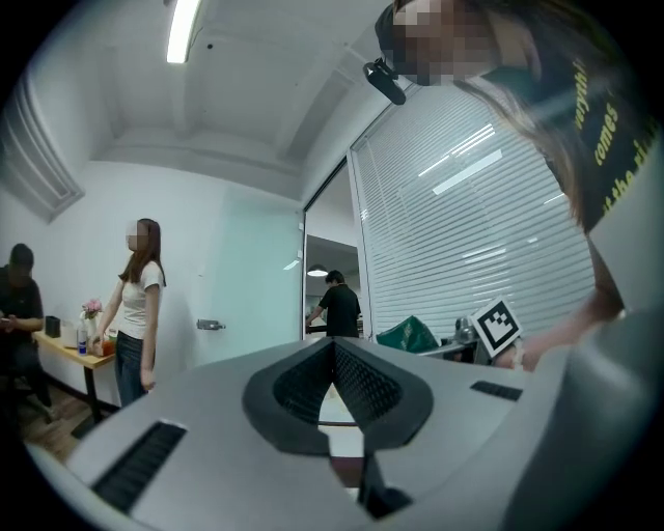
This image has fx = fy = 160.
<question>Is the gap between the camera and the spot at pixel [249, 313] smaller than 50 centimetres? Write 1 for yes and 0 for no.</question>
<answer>0</answer>
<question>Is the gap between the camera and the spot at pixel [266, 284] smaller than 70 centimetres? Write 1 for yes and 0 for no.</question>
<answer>0</answer>
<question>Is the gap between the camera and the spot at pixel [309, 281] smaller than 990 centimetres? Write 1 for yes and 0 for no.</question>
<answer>1</answer>
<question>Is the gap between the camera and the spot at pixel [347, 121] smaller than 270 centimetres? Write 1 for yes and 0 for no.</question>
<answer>1</answer>
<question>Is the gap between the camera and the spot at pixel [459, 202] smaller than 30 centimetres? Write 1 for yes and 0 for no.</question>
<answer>0</answer>
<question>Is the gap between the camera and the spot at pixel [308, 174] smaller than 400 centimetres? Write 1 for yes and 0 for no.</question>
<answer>1</answer>
